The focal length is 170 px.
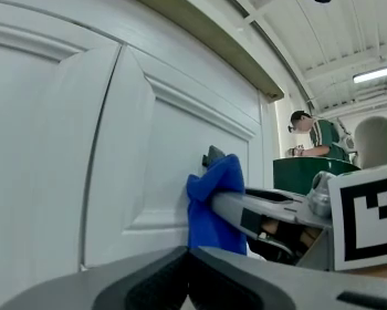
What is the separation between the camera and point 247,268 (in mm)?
71

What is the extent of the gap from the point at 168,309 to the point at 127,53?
22.8cm

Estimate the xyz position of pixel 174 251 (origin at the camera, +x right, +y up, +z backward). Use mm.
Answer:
(-12, -60, -93)

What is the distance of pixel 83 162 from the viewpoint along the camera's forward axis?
0.406 ft

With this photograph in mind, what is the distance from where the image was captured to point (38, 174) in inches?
3.91

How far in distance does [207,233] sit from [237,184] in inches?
2.50

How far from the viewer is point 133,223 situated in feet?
0.462

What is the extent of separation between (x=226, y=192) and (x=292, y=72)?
3.510 metres

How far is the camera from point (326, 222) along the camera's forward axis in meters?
0.100

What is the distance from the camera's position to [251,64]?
30.9 centimetres

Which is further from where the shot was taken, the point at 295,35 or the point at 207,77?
the point at 295,35

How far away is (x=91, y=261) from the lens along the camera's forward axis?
10.9cm

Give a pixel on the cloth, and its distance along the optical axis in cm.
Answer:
(206, 225), 17.5 cm

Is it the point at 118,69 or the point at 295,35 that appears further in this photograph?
the point at 295,35

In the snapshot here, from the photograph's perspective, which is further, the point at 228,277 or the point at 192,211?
the point at 192,211

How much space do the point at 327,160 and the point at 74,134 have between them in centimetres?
79.0

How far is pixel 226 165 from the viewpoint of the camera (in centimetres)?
17.5

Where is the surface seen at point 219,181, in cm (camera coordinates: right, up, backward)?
(2.8, -2.8, -17.6)
